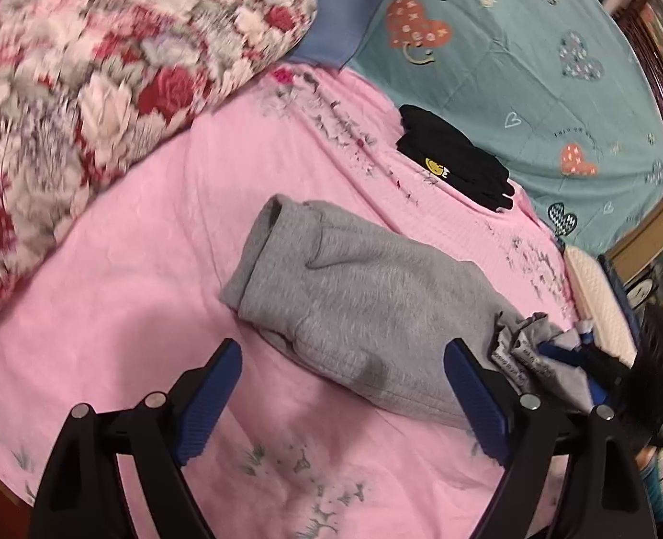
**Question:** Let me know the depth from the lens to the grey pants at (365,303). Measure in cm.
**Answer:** Approx. 22.0 cm

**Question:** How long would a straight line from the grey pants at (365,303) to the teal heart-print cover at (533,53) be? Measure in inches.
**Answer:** Approx. 28.5 in

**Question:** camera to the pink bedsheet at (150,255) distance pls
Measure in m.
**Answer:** Approx. 0.192 m

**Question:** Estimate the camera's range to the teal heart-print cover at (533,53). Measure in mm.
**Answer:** Approx. 426 mm

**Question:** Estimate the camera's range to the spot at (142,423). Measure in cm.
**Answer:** Approx. 5.9 cm

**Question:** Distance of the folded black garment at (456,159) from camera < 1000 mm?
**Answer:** Yes

